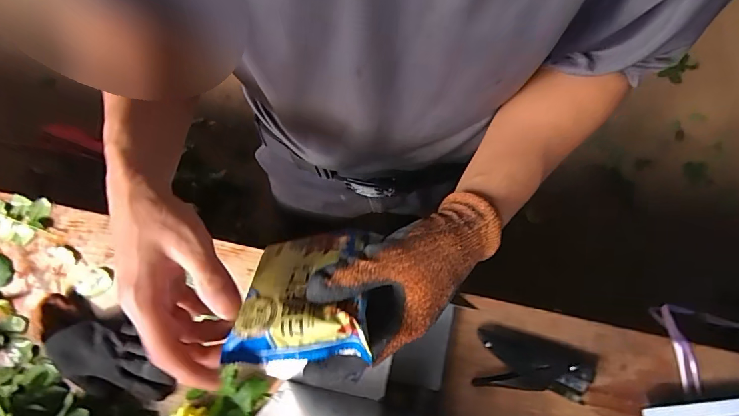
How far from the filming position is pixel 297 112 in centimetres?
37.4

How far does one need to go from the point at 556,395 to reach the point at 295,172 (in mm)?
449

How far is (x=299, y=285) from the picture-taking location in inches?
11.70

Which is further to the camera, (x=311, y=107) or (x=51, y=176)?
(x=51, y=176)

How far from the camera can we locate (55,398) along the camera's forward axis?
59.0 centimetres

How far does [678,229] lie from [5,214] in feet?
5.569

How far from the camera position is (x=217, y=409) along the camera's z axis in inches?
22.14

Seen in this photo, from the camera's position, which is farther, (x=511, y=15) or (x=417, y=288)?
(x=417, y=288)

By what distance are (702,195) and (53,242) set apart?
1749 mm

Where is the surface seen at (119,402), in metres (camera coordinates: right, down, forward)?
(-0.335, 0.261, 0.569)

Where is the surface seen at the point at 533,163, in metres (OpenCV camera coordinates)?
(0.125, -0.034, 0.325)

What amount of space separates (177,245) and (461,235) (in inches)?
7.44

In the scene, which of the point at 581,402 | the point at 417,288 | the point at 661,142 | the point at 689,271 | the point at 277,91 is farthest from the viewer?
the point at 661,142

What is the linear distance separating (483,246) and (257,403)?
16.54 inches

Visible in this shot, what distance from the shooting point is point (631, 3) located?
0.843ft

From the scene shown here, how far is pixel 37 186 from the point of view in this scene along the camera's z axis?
1.405 metres

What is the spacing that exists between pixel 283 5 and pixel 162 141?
0.155 metres

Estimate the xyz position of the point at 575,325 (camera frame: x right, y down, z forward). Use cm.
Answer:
(28.6, 16.2, 58.7)

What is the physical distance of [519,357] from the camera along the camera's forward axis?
55.8 cm

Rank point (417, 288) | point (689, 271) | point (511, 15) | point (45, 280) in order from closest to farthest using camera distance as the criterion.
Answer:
point (511, 15) → point (417, 288) → point (45, 280) → point (689, 271)

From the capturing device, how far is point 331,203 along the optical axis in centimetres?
62.9

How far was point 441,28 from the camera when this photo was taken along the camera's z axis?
265mm

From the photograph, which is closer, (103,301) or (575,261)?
(103,301)
